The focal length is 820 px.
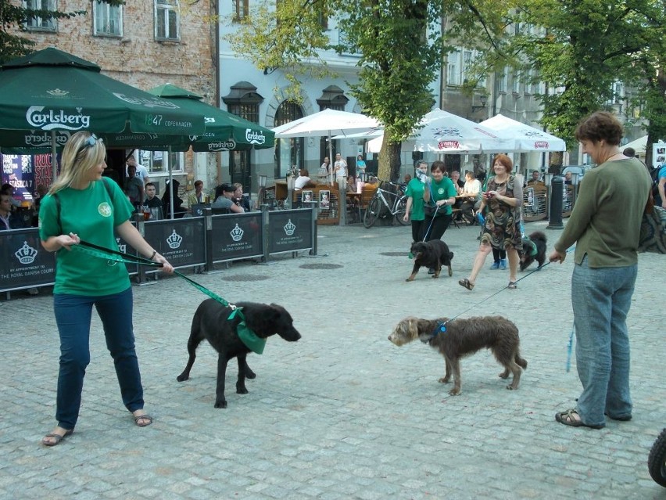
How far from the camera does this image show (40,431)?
5309mm

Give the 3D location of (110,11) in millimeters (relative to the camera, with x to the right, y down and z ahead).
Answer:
(-6743, -7229, 24750)

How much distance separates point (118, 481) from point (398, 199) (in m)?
17.5

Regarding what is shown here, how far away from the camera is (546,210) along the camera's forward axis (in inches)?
980

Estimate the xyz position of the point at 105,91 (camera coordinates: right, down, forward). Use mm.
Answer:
(-3162, -2191, 11328)

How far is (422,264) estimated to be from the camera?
1216cm

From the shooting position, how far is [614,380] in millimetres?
5332

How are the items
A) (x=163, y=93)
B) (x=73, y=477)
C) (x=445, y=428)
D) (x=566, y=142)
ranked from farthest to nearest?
(x=566, y=142)
(x=163, y=93)
(x=445, y=428)
(x=73, y=477)

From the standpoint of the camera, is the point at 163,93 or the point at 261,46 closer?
the point at 163,93

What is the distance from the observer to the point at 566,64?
26844mm

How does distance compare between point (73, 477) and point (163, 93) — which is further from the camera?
point (163, 93)

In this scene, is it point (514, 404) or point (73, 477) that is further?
point (514, 404)

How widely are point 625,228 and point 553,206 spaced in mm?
16316

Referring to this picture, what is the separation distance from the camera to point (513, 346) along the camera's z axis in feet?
20.5

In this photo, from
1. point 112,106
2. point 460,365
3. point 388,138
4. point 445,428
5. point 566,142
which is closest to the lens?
point 445,428

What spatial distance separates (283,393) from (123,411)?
3.94 feet

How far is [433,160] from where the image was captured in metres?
38.7

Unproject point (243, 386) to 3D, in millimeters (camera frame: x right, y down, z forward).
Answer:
(-677, 1029, 6176)

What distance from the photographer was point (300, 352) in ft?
24.9

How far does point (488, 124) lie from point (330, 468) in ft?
65.4

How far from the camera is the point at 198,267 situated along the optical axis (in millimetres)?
12977

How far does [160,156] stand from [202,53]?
382 cm

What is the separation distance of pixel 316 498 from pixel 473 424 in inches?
63.5
